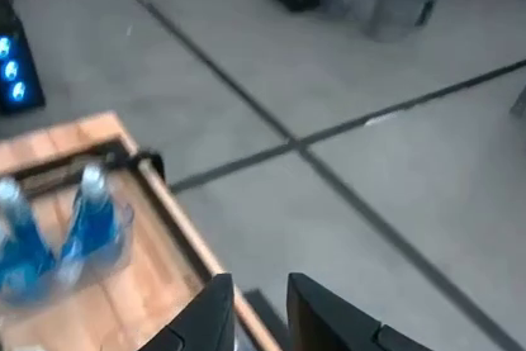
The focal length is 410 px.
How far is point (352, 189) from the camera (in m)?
2.028
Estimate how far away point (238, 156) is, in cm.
213.1
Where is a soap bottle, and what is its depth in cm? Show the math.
Location: (13, 204)
Opposite edges: (0, 178), (46, 268)
Size in pixels = sqrt((46 - 0)^2 + (268 - 178)^2) = 101 px
Actual size ≈ 14.0 cm
Depth = focal length * actual size / size in pixels = 410 * 14.0 / 101 = 56.8 cm
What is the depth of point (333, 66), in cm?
280.1
